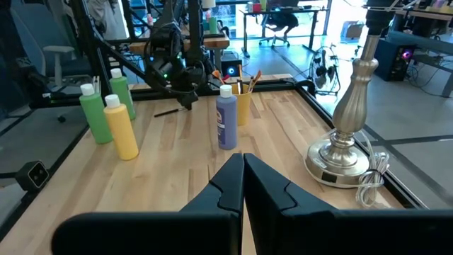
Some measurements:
If a push sent the green paint bottle at <92, 103> sliding away from the yellow cup, which direction would it head from the camera's viewpoint, left or right?
left
Shifting my gaze from the purple bottle at <227, 100> to the green paint bottle at <92, 103> in this shot, do my eyes move right or left?
left
Suppose the yellow paint bottle at <115, 110> is dragged straight away from the yellow cup. Which way does it move in the camera's view, right or left?
left
To crop this photo so the yellow paint bottle at <115, 110> stays in but the purple bottle at <227, 100> is cut off, which side should I trim from, left or right?
right
